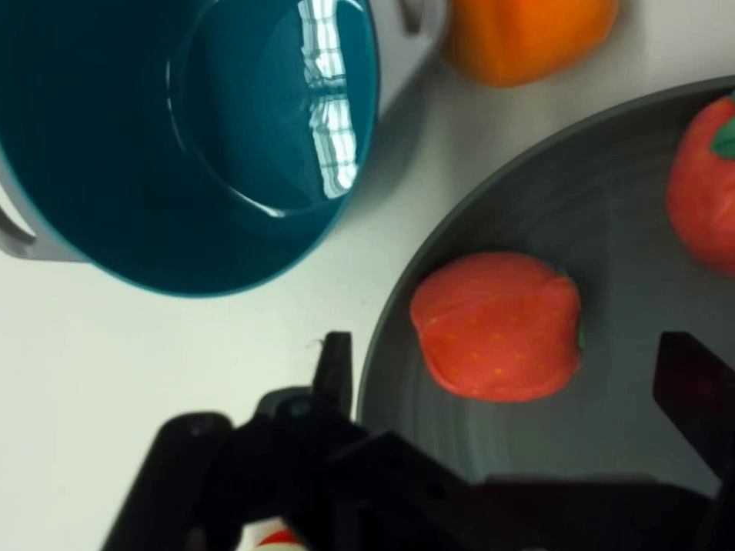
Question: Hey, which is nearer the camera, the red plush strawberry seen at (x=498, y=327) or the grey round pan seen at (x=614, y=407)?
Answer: The red plush strawberry

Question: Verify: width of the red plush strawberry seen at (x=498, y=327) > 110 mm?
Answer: No

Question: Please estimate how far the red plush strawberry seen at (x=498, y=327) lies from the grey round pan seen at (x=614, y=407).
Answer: 80 mm

